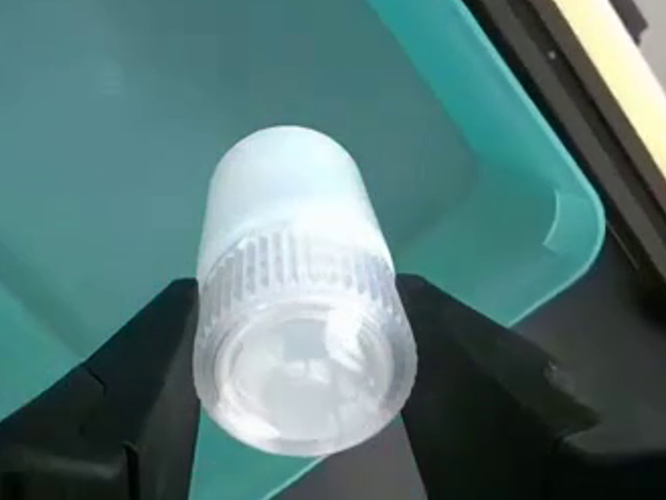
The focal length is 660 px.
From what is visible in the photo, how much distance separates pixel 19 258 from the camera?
0.239 metres

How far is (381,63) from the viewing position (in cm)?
23.8

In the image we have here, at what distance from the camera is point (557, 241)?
0.219 meters

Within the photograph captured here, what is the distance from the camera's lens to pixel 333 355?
0.298 ft

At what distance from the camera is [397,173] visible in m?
0.253

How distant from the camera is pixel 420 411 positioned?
9.5 centimetres

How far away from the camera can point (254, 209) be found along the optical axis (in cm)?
10.7

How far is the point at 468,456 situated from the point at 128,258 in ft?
0.627

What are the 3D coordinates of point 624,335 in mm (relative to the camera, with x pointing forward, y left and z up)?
(294, -120, -35)

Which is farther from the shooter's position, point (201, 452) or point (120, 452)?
point (201, 452)

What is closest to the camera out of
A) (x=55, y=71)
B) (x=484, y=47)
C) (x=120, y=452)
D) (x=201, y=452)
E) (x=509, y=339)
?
(x=120, y=452)

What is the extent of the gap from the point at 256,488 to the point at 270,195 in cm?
14.0

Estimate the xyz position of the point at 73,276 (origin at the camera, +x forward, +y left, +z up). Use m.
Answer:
(0.245, 0.100, -0.010)

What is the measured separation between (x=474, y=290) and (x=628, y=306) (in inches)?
3.83

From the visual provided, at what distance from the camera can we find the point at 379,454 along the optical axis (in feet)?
0.974

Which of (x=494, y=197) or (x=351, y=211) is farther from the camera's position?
(x=494, y=197)

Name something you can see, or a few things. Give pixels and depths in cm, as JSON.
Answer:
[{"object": "teal bin", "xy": [9, 144], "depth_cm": 22.4}, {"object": "white bottle", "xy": [300, 296], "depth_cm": 8.8}]

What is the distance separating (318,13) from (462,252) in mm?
99
